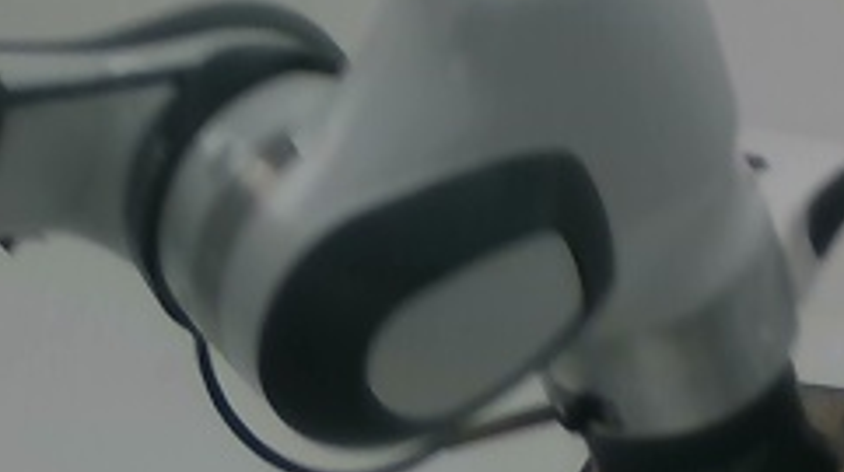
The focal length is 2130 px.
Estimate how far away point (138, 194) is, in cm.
67.8
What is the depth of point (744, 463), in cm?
70.4
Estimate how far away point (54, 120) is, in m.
0.671
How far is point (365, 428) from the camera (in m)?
0.623
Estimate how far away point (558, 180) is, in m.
0.605
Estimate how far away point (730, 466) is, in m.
0.705
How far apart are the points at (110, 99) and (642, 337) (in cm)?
18.3
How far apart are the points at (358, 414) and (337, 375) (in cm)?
1.6
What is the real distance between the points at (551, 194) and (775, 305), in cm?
11.6
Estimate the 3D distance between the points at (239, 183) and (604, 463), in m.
0.187
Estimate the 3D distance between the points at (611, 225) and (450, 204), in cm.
6.0
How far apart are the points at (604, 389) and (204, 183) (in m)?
0.149
